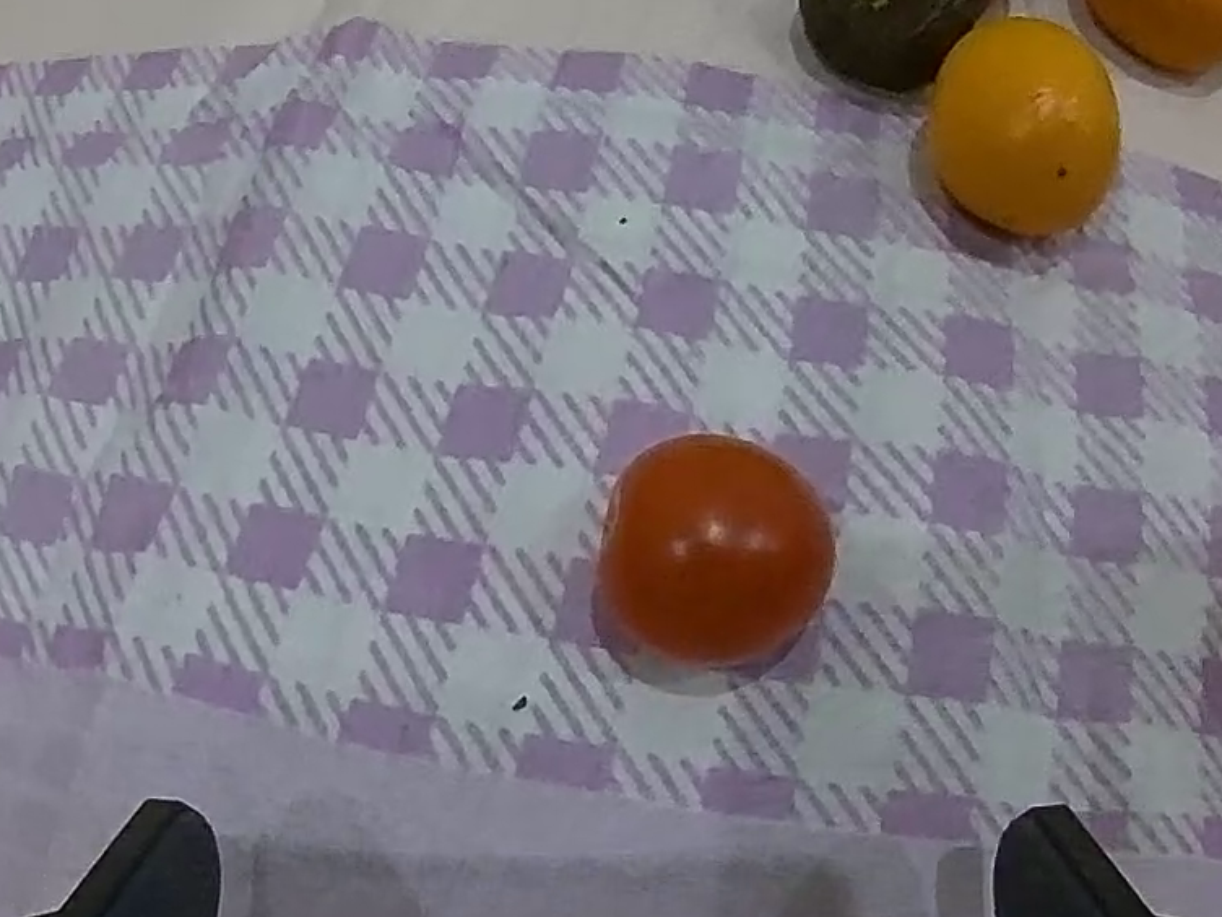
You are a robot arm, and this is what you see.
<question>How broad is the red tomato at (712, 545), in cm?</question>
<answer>3 centimeters</answer>
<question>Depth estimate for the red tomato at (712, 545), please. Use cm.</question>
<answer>12 centimeters</answer>
